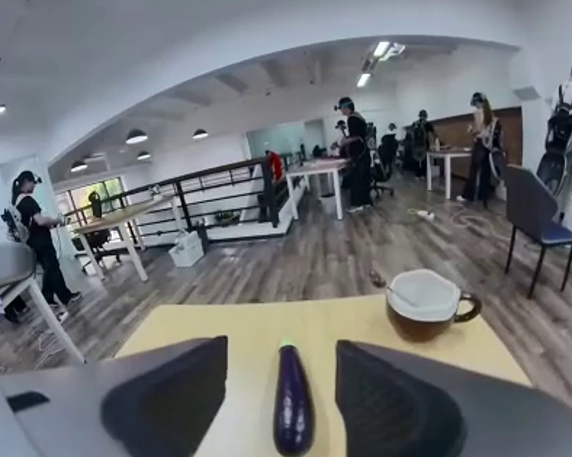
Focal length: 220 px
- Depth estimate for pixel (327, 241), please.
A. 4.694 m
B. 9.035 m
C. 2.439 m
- C
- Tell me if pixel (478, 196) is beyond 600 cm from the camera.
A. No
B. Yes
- A
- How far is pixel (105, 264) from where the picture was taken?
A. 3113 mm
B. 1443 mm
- A
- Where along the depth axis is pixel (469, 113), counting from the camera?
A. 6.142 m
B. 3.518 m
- B
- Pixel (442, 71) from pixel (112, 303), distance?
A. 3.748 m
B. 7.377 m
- B
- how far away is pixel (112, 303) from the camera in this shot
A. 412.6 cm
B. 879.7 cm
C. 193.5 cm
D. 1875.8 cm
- C
